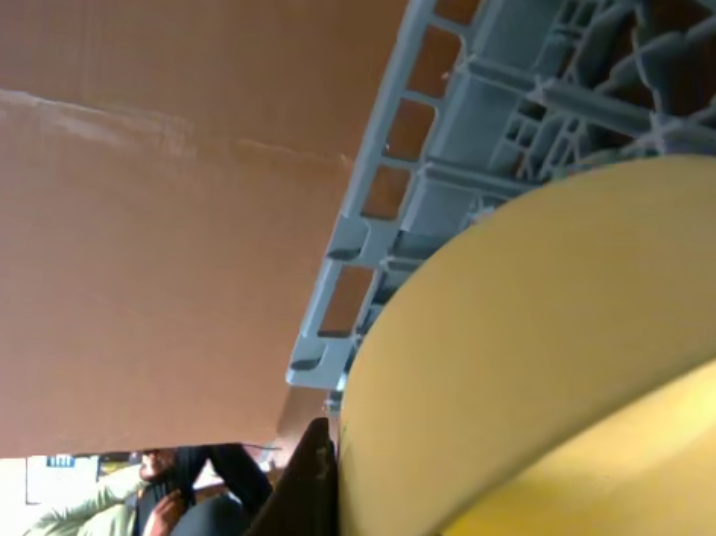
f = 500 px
Input: Estimate the distance from the camera to the spot at pixel <85, 313>. Use metres.
Output: 0.475
Input: Need depth of the spot at pixel <272, 158> from the camera. Use metres.
Output: 0.459
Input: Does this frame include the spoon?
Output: No
Input: Find a bowl. Give the pixel, then the depth in metres.
Output: <592, 343>, 0.057 meters
Input: At which pixel can you see the rack wall, and how far away, in metres?
Output: <472, 131>, 0.307 meters
